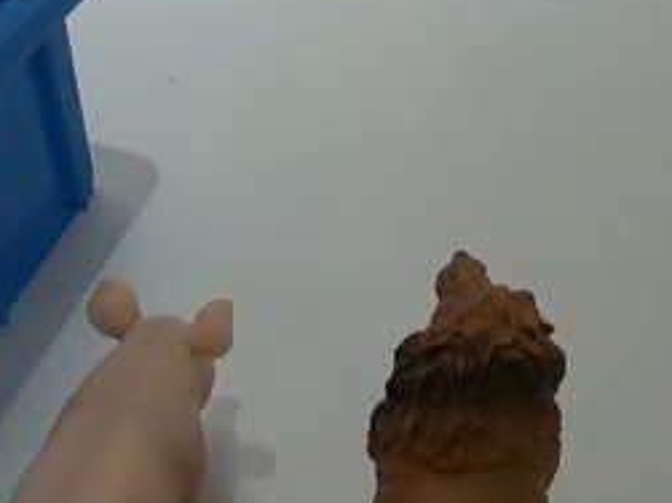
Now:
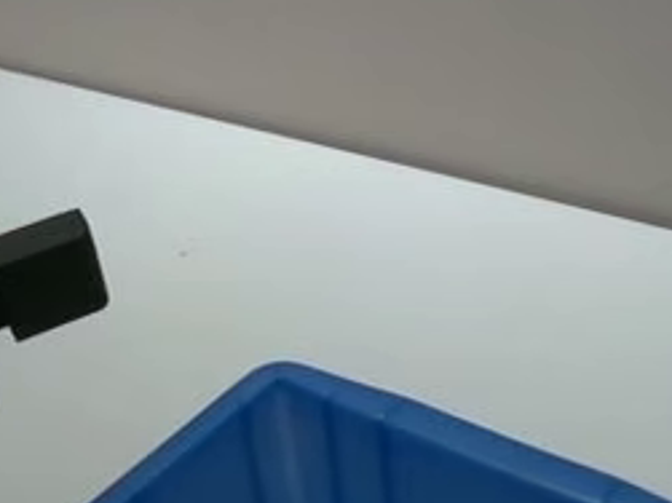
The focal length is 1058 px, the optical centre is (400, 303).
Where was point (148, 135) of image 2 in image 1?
out of view
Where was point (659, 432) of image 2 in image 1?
out of view
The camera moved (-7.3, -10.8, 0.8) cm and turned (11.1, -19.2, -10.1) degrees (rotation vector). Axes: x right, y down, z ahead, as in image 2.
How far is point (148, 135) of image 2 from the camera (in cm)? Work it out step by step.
Match in image 1: out of view, so can't triangulate
Estimated depth ≈ 66.9 cm
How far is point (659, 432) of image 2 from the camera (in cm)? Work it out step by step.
Match in image 1: out of view, so can't triangulate
Estimated depth ≈ 42.6 cm
